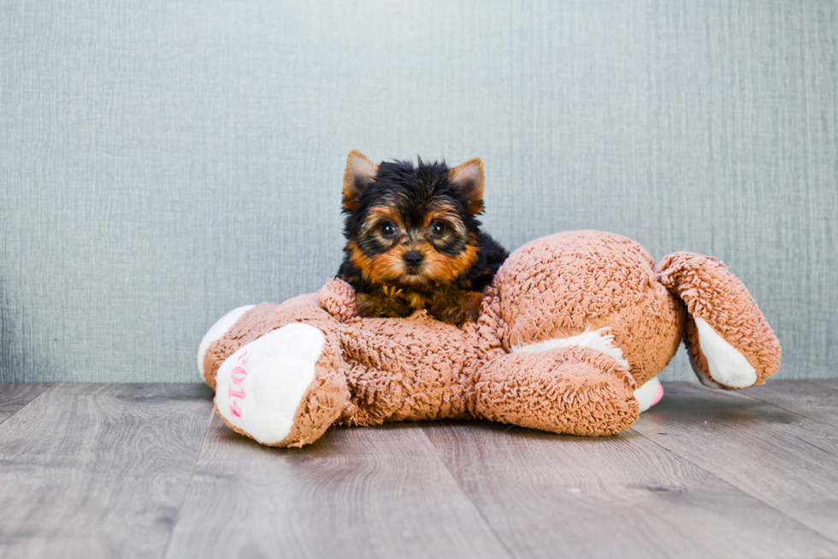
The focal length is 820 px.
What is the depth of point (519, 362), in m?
0.536
